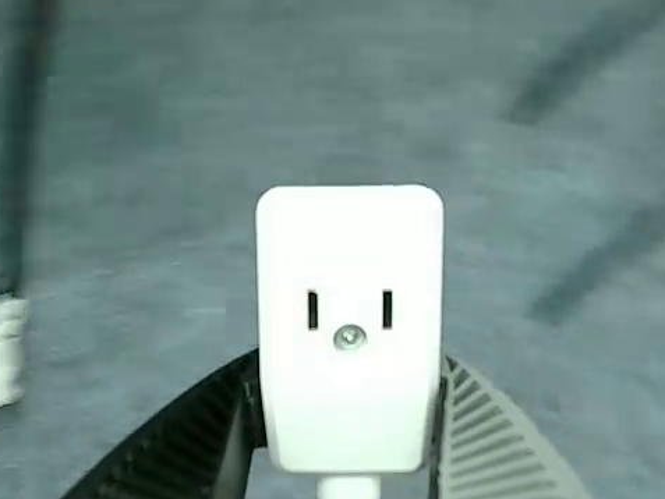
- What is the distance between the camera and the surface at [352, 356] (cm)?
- around 11.4 centimetres
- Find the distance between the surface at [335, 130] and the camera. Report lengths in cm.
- around 19.9 centimetres
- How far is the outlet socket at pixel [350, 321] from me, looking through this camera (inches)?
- around 4.5 inches
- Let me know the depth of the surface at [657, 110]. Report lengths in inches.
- around 7.7 inches
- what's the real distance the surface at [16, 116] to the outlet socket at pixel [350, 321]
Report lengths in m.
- around 0.146 metres
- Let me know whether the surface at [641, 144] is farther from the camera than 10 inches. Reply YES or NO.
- NO
